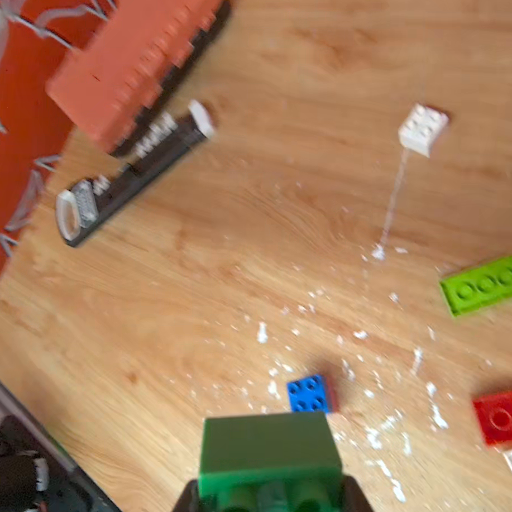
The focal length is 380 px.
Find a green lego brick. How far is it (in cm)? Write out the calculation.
Pixel: (269, 484)
Opposite edges: (203, 509), (339, 499)
Size in the image = √((339 - 203)² + (509 - 499)²) = 136 px
Actual size ≈ 3.1 cm
Distance from the camera = focal length · actual size / size in the image = 380 · 3.1 / 136 = 8.7 cm
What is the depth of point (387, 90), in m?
0.408
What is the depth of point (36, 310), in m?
0.555
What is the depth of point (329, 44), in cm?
45.8
